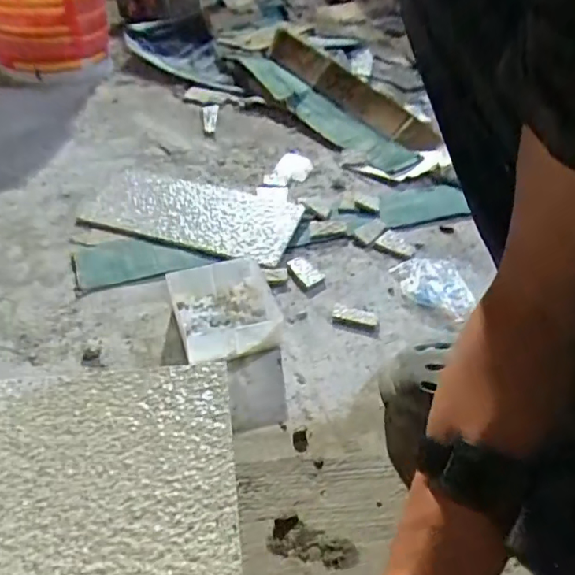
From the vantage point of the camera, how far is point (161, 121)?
99.9 centimetres

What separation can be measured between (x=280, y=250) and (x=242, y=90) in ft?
1.721

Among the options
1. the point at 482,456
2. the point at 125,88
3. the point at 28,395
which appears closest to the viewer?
the point at 482,456

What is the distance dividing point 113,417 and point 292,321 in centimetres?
26.1

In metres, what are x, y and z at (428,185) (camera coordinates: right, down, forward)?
(0.224, -0.163, 0.851)

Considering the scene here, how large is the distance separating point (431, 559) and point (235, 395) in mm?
279

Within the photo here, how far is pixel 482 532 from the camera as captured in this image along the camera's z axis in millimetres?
327

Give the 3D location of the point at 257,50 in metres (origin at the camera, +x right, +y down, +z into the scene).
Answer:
(-0.066, -0.530, 1.190)

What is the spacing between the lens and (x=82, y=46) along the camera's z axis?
45.72 inches

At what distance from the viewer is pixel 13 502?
1.186 feet

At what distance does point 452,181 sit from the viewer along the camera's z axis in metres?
0.842

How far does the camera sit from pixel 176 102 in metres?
1.063

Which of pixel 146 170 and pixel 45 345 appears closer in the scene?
pixel 45 345

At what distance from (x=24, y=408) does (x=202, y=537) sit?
0.587 feet

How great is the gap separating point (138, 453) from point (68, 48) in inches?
43.24

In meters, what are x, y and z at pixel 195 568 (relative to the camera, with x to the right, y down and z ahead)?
(-0.058, 0.176, 0.335)

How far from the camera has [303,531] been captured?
0.451 meters

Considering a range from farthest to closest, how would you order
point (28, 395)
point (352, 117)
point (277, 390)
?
point (352, 117)
point (277, 390)
point (28, 395)

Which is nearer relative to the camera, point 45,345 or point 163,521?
point 163,521

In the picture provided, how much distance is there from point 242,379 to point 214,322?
8.2 centimetres

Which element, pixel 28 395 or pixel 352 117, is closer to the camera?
pixel 28 395

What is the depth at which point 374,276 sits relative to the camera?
2.291 ft

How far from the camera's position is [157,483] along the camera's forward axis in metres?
0.377
